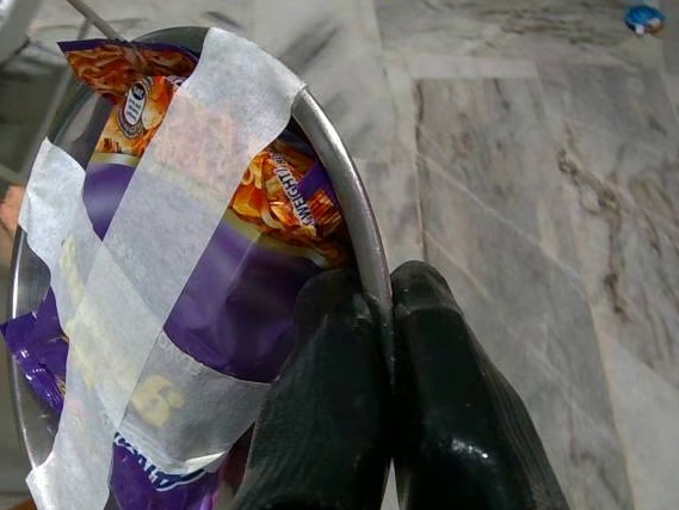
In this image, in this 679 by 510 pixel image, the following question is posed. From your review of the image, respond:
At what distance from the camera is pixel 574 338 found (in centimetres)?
88.0

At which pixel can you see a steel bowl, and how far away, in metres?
(335, 159), 0.088 metres

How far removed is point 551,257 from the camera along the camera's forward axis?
94.9 cm

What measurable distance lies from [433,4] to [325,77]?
40.1 centimetres

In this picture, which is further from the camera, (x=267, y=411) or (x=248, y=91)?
(x=248, y=91)

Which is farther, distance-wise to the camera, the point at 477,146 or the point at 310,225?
the point at 477,146

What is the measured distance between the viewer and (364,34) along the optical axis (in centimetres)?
121.3

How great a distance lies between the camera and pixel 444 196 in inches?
39.20

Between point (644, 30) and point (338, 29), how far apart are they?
813 millimetres

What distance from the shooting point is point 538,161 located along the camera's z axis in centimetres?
105.4

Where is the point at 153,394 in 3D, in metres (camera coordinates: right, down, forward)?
(-0.048, 0.036, 0.123)

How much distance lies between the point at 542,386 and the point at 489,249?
0.887ft

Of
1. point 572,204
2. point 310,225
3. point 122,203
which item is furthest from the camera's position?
point 572,204

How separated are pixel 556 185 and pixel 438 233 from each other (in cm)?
29.4

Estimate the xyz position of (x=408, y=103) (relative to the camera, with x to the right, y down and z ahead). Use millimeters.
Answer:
(160, -348, 1110)

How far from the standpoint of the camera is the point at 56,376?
0.165 metres

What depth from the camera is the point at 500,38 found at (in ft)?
4.042

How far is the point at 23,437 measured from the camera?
184mm
